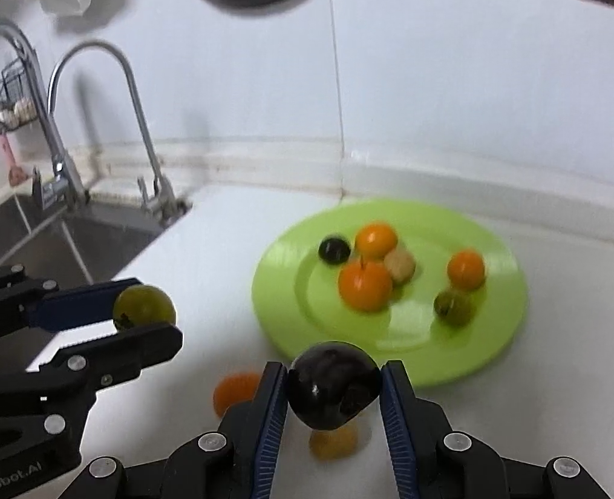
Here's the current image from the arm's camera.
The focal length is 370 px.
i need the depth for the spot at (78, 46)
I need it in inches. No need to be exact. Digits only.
11
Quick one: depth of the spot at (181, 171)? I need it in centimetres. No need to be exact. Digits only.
54
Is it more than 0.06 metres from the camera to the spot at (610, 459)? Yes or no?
Yes.
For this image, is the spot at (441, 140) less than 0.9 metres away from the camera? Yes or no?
Yes.
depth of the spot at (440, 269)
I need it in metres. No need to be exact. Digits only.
0.30
